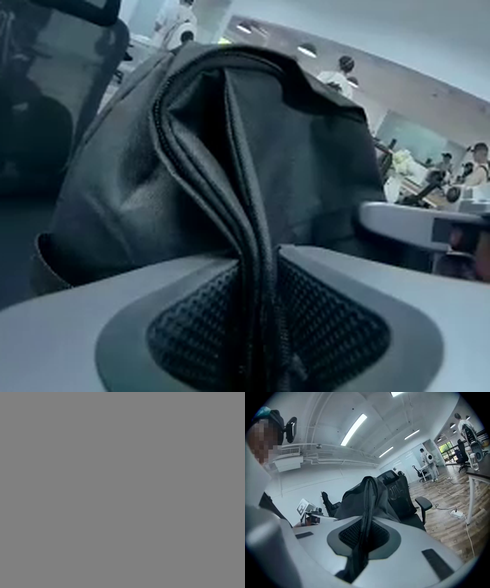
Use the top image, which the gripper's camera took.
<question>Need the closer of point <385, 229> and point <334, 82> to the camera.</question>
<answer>point <385, 229></answer>
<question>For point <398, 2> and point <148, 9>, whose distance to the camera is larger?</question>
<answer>point <148, 9></answer>
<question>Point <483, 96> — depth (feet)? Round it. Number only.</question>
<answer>8</answer>
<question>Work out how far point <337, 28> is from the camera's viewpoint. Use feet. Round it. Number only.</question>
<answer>11</answer>
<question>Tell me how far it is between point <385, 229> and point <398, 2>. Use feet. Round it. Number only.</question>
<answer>14</answer>
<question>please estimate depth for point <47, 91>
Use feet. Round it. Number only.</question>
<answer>2</answer>
